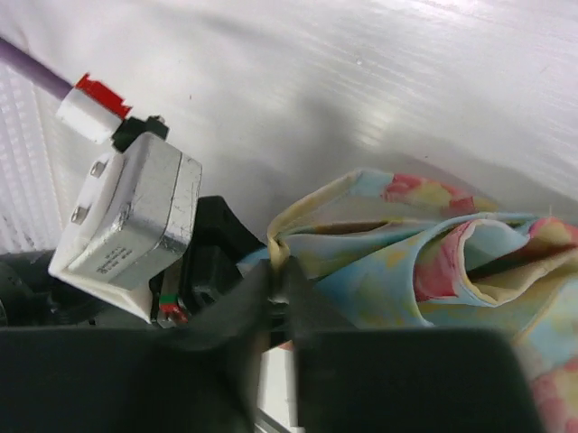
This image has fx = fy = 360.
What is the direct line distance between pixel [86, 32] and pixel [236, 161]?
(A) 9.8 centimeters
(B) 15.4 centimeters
(B) 15.4 centimeters

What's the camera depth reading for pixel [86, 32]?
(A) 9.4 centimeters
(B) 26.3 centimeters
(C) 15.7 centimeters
(B) 26.3 centimeters

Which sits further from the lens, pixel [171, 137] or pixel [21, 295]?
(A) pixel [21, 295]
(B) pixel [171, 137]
(B) pixel [171, 137]

